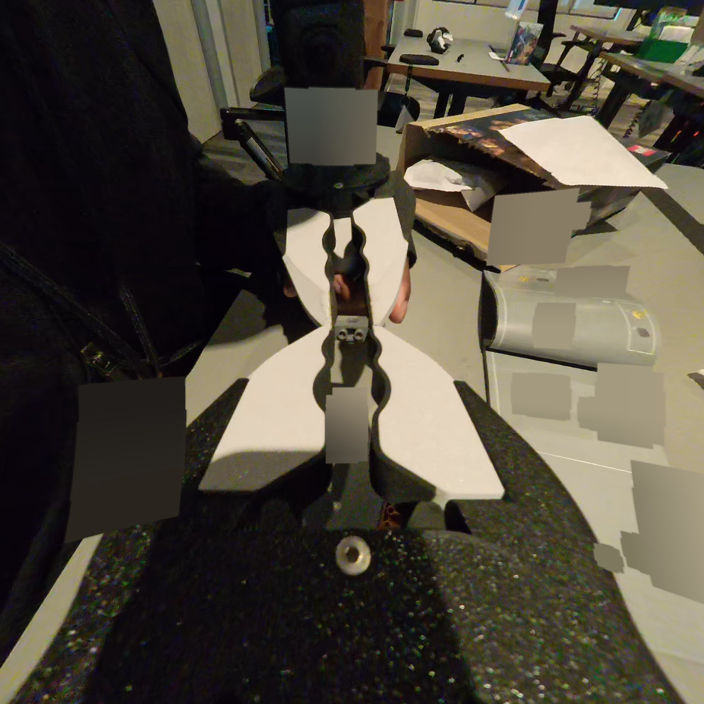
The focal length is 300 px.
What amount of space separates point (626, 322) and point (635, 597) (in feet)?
0.633

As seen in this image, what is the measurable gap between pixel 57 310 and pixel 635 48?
489.4cm

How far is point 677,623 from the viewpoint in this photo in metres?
0.160

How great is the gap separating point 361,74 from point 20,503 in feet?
0.932

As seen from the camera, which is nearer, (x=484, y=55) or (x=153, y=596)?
(x=153, y=596)

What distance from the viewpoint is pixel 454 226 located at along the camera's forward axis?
36.6 cm

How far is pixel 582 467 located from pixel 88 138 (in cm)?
35.8

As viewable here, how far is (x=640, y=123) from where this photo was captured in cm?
290.8

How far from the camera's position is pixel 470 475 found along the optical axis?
67 millimetres

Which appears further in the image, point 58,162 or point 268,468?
point 58,162

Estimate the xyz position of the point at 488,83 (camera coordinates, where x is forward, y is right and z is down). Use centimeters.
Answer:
(137.6, 63.5, -125.1)

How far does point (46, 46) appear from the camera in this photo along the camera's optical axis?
12.7 centimetres

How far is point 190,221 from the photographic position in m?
0.256

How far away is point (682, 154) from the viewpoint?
2.343 meters

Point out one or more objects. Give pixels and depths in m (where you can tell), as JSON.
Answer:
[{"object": "open cardboard box", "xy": [476, 160]}, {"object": "curled grey booklet", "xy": [594, 327], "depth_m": 0.246}]

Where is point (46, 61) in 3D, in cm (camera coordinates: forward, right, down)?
(12.8, -13.3, -12.6)

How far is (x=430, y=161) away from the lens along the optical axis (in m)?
0.439

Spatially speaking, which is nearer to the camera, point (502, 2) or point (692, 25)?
point (692, 25)
